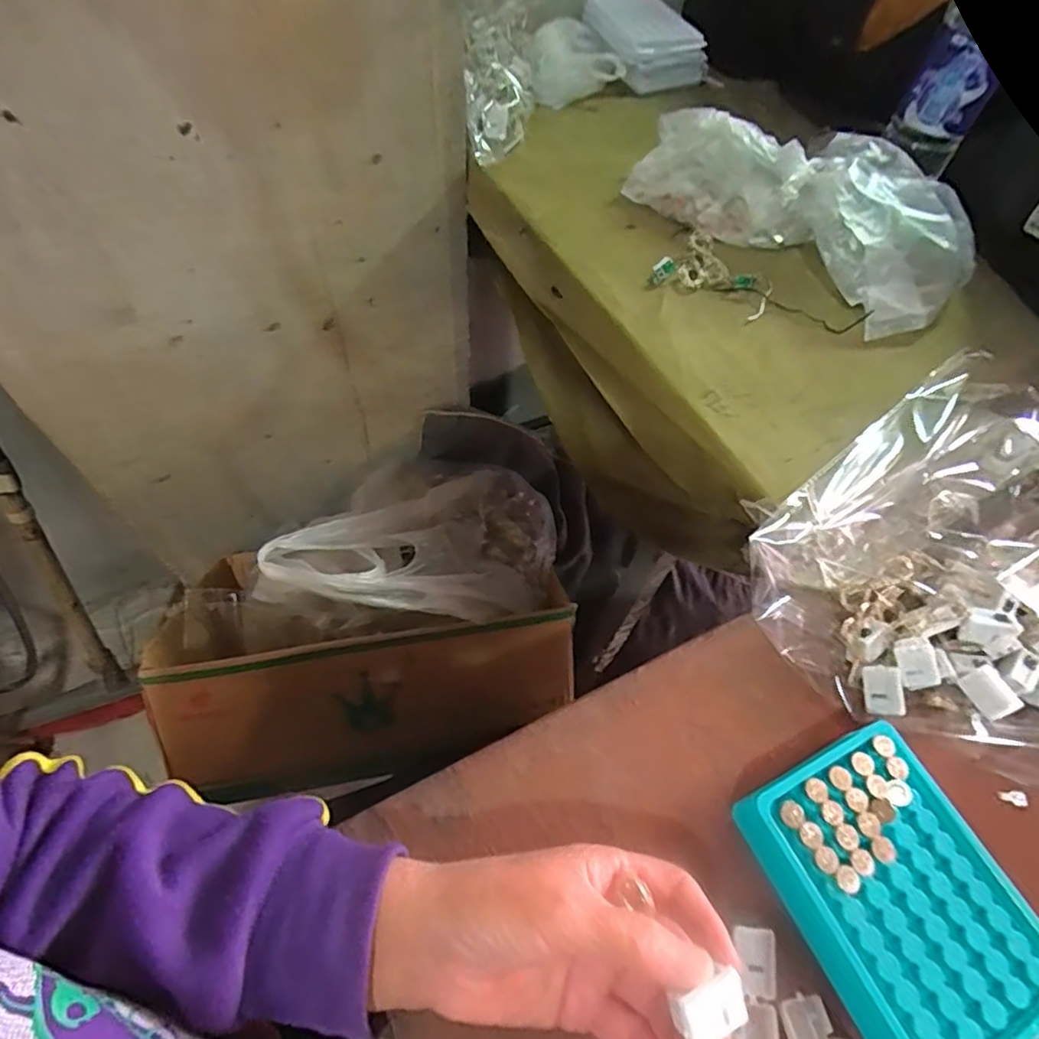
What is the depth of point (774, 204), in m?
0.482
